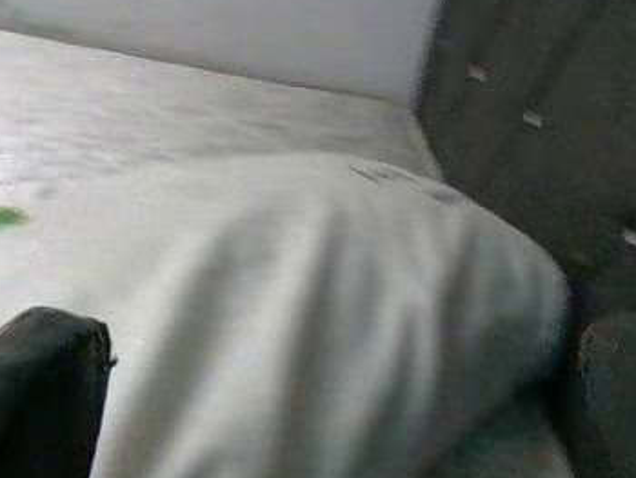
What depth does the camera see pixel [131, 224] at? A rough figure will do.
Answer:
16 inches
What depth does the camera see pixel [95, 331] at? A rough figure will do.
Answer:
4 inches
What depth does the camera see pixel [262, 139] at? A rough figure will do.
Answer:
42 inches
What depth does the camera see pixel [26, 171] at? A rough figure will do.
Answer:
32 inches
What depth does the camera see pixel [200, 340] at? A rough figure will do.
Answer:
13 inches
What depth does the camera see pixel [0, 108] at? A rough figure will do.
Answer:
39 inches
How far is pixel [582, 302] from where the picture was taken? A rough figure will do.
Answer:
22 inches
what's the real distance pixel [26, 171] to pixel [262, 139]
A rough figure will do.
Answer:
14 inches
